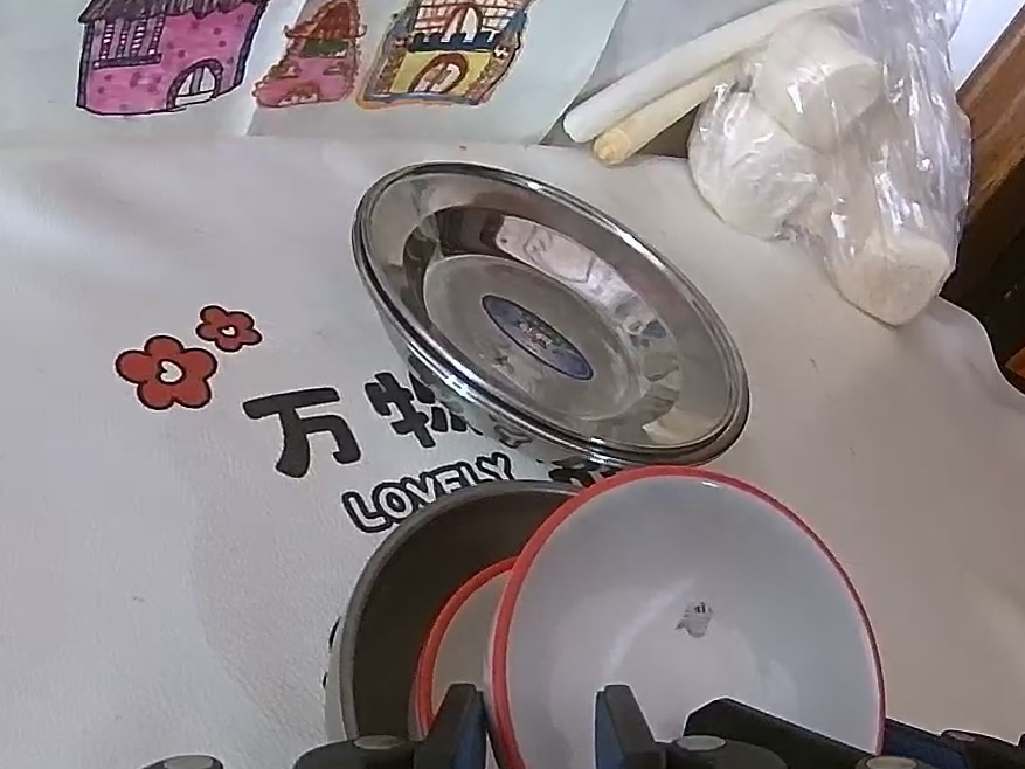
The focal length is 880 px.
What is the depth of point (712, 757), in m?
0.102
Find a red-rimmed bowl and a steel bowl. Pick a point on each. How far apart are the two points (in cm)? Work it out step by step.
Red-rimmed bowl: pixel (686, 587), depth ≈ 18.6 cm
Steel bowl: pixel (544, 323), depth ≈ 35.0 cm
Offset in the image plane ≈ 9.5 cm
Depth offset = 35.0 − 18.6 = 16.4 cm
Total distance = √(offset in the image plane² + depth offset²) = √(9.5² + 16.4²) = 19.0 cm
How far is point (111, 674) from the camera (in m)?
0.188
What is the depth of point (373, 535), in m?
0.255
